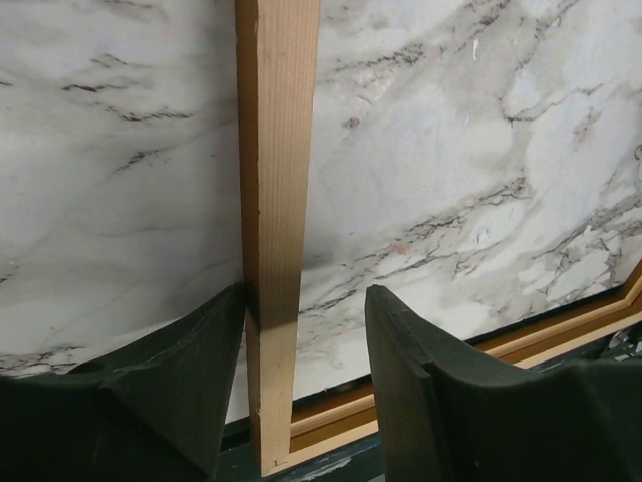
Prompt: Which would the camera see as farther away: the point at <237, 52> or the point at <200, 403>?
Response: I think the point at <237, 52>.

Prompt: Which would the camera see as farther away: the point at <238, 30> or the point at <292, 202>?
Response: I think the point at <292, 202>.

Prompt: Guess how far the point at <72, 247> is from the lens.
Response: About 11.5 centimetres.

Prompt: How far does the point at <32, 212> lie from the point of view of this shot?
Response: About 10.5 centimetres from the camera.

